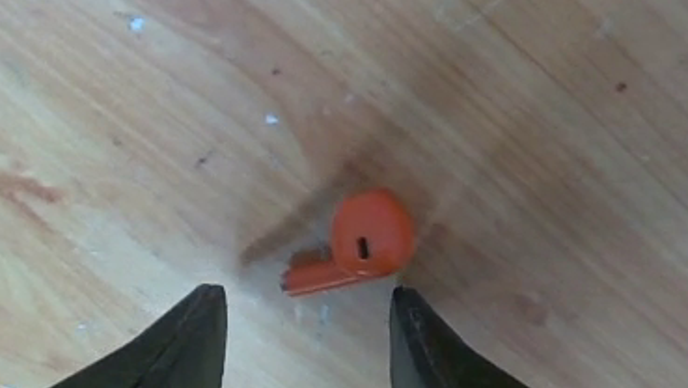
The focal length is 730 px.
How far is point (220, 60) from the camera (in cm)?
13.1
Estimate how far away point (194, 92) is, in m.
0.136
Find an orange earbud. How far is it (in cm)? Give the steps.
Pixel: (373, 224)
Edge pixels: (337, 211), (353, 282)
Size in the image = √((353 − 337)² + (282 − 211)²) = 73 px
Physical size ≈ 1.4 cm
Depth = focal length × physical size ÷ size in the image = 730 × 1.4 ÷ 73 = 14.0 cm
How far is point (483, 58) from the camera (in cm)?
12.0
